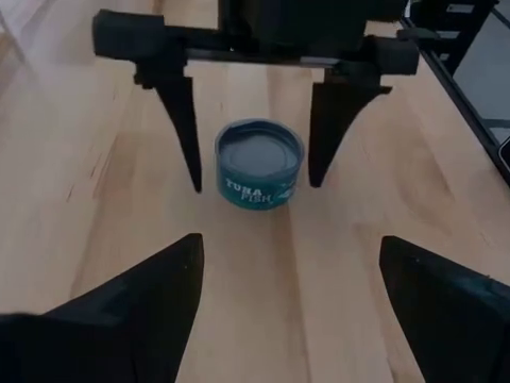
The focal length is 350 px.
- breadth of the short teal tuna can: 0.059 metres
